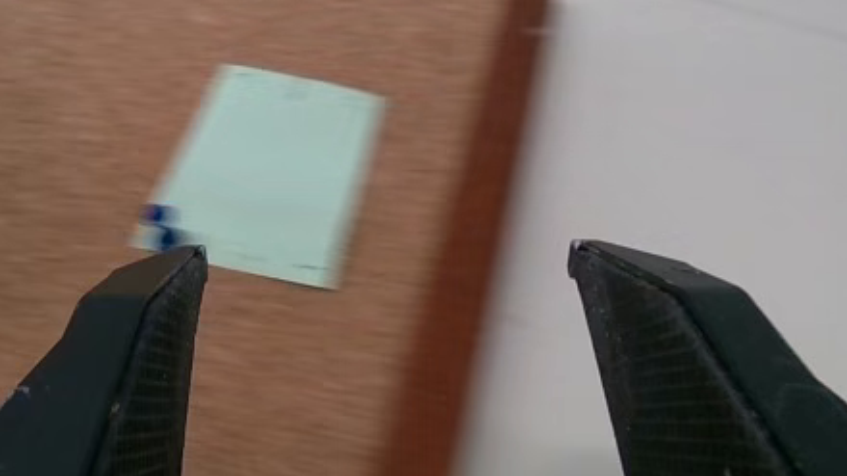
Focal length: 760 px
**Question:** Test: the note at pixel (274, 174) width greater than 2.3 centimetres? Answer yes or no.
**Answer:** Yes.

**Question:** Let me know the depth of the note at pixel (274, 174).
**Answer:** Approximately 0.211 metres.

